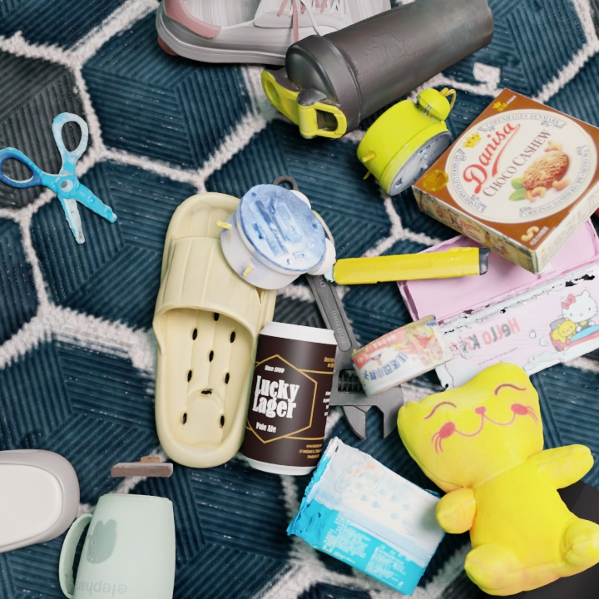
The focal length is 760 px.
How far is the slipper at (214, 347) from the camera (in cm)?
69.8
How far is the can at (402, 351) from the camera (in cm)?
67.8
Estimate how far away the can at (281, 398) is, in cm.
68.5
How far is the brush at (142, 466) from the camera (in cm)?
64.2
